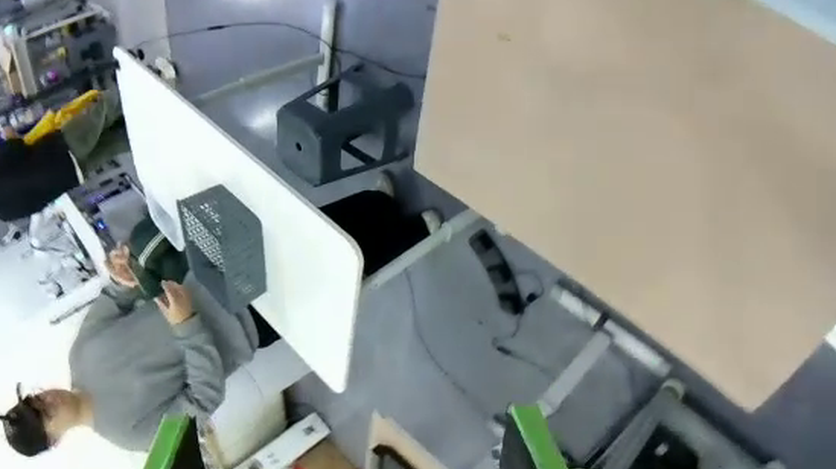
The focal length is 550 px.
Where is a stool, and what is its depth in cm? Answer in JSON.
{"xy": [314, 137], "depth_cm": 184.5}
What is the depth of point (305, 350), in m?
1.53
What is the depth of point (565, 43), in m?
0.54
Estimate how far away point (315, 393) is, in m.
4.31
